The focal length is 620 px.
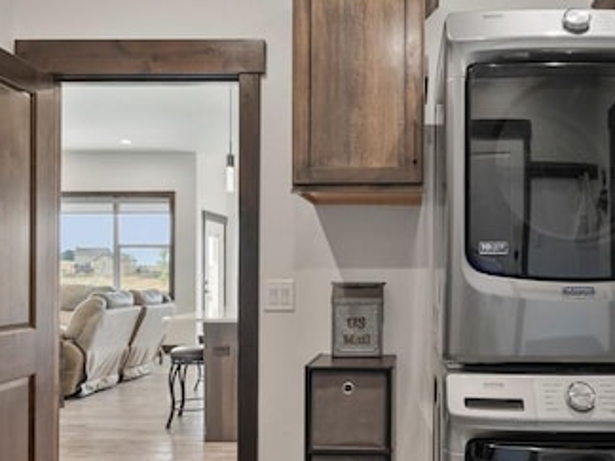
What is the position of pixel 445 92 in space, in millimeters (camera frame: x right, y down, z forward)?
(373, -370, 1654)

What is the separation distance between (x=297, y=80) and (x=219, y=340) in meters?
3.08

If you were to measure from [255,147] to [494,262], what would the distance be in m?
1.33

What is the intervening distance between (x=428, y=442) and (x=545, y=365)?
988mm

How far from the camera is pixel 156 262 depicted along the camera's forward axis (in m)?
9.09

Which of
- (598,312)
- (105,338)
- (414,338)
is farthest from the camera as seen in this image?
(105,338)

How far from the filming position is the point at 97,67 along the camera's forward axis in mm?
2714

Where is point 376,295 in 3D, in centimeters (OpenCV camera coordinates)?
(27, 25, 234)

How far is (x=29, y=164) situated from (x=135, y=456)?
2.41m

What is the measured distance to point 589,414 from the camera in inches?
56.3

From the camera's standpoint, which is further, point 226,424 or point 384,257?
point 226,424

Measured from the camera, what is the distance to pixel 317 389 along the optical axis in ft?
6.84

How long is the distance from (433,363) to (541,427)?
766 millimetres

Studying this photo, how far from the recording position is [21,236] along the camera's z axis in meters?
2.52

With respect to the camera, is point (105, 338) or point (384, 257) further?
point (105, 338)

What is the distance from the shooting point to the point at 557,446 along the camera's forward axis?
4.73ft

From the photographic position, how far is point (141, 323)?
7.22 m

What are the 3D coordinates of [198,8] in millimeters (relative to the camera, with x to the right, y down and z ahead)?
(-422, -895, 2687)

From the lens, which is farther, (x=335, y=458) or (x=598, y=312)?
(x=335, y=458)

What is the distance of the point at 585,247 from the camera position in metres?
1.52

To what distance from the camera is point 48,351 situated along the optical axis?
265 centimetres

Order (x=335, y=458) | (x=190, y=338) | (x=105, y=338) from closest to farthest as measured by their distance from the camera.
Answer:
1. (x=335, y=458)
2. (x=105, y=338)
3. (x=190, y=338)

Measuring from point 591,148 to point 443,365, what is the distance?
702 millimetres
